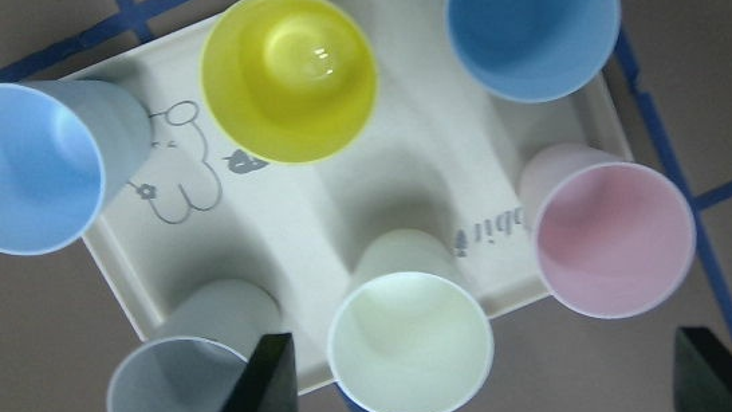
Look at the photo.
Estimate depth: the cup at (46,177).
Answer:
29.3 cm
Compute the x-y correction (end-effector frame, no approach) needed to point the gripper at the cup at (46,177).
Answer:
19.6 cm left and 1.6 cm up
